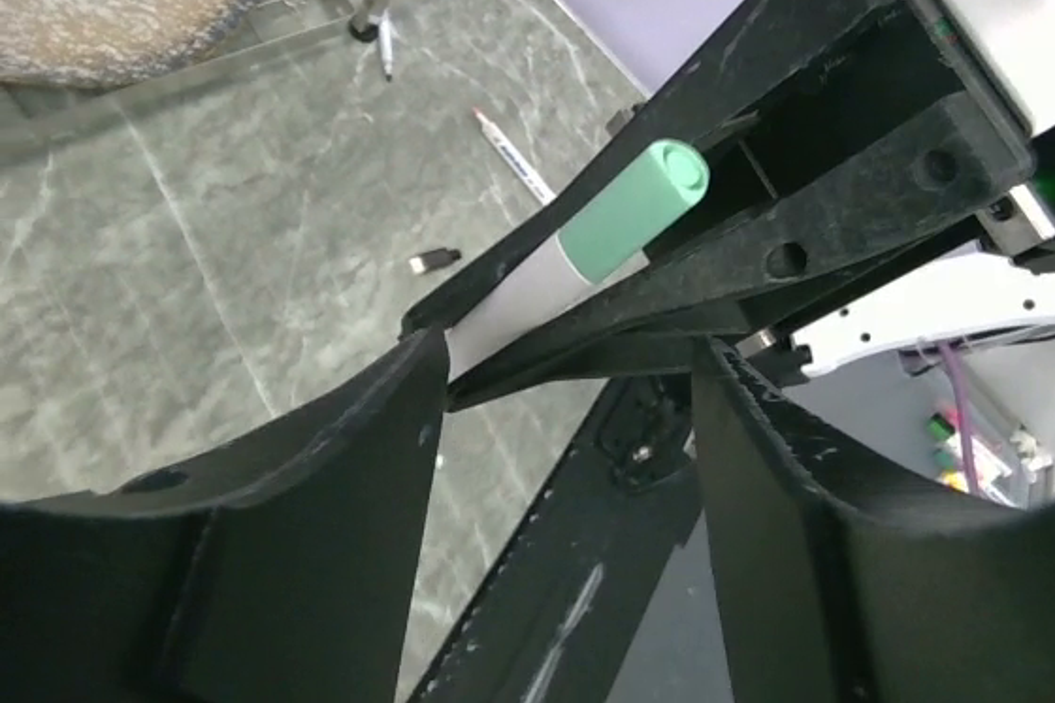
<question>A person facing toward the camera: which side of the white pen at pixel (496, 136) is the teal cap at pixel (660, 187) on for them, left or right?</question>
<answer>left</answer>
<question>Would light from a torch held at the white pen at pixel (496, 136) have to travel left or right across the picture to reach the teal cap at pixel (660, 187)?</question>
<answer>right</answer>
